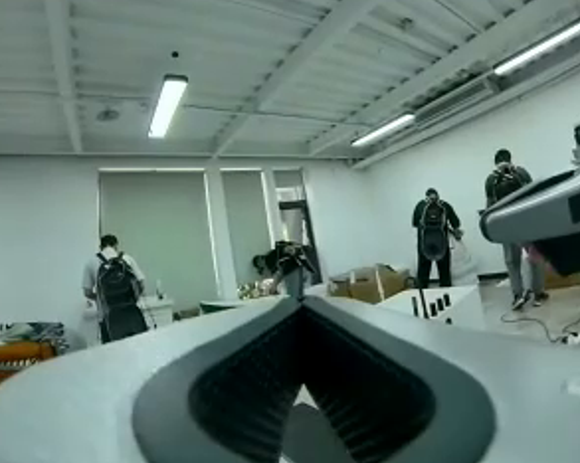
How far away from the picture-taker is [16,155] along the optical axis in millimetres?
3070

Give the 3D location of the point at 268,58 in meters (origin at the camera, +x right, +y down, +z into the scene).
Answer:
(-0.210, -1.611, 2.477)

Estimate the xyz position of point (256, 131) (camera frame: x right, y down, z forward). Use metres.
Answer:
(-0.509, -1.479, 4.263)

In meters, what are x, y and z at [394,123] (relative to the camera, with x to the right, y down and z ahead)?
(1.492, -1.469, 3.866)

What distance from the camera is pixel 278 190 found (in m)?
5.154

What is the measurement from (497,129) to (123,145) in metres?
5.411

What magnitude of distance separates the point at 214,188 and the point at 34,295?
2.925 m

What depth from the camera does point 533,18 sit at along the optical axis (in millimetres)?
1963

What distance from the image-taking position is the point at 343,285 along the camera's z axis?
5.057m

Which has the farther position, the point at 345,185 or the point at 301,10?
the point at 345,185

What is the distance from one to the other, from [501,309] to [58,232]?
17.805 ft

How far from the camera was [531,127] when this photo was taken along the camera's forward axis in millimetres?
3338

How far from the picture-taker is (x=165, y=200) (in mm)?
4256

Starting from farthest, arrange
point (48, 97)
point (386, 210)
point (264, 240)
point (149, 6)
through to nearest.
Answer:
point (386, 210), point (264, 240), point (48, 97), point (149, 6)

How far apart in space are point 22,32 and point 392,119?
4278 mm

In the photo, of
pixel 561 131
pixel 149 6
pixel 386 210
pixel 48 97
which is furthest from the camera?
pixel 386 210

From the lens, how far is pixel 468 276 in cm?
416.8

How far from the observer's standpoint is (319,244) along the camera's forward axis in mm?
5276

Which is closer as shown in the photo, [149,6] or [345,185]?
[149,6]

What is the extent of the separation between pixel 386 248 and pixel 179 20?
17.454 feet

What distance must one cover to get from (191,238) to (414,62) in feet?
12.700

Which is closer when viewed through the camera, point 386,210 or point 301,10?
point 301,10

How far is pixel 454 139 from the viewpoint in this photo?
170.48 inches
